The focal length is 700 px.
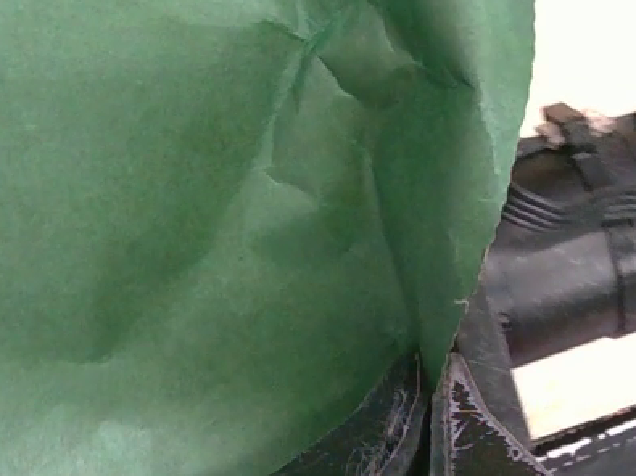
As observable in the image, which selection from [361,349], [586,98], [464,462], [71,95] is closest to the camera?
[464,462]

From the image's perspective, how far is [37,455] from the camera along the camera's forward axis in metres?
0.185

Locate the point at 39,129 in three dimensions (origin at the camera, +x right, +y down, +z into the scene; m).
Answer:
(-0.062, -0.025, 0.176)

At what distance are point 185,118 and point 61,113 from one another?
1.13 inches

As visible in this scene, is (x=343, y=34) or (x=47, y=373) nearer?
(x=343, y=34)

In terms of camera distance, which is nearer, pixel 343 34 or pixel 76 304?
pixel 343 34

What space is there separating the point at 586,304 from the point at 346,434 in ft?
0.280

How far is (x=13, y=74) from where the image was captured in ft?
0.574

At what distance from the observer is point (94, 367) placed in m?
0.180

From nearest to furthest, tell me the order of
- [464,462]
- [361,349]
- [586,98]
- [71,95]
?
[464,462] < [361,349] < [71,95] < [586,98]

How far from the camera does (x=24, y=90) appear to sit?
175 mm

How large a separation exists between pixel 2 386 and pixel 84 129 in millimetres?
65

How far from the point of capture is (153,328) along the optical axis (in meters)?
0.173

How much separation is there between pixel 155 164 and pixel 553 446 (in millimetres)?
254

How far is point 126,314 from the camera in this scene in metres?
0.176

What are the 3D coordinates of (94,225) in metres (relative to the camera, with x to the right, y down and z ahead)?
(-0.051, -0.003, 0.177)

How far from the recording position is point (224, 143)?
0.544 feet

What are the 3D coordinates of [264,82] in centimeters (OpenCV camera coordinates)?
(-1.1, -3.5, 16.3)

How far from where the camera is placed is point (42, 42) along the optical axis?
0.571ft

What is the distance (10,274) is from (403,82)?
10.3cm

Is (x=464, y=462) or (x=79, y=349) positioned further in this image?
(x=79, y=349)

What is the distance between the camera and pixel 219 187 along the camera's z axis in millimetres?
166

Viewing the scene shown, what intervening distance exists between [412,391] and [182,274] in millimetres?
74
